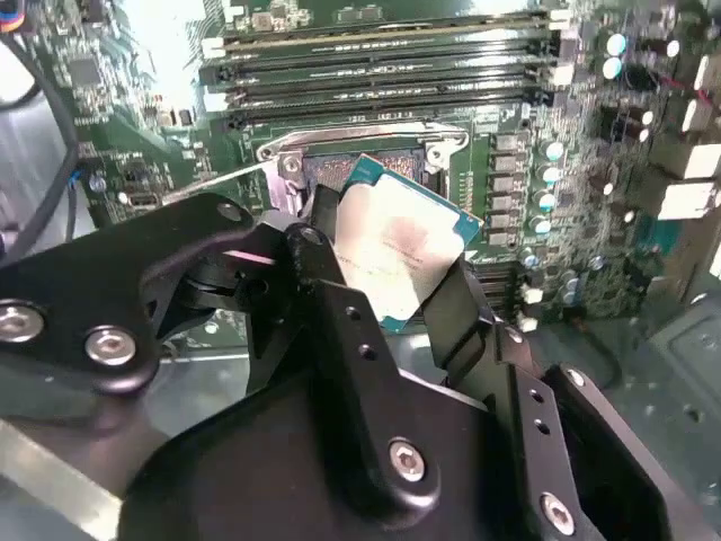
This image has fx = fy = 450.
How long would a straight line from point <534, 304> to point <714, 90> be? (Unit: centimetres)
12.7 cm
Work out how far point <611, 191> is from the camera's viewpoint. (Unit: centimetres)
22.3 cm
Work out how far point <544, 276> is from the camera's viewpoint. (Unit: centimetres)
26.2 cm
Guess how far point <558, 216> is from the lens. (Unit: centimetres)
24.2 cm
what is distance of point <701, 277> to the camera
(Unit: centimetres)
22.2 cm
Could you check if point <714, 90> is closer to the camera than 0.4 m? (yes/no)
yes
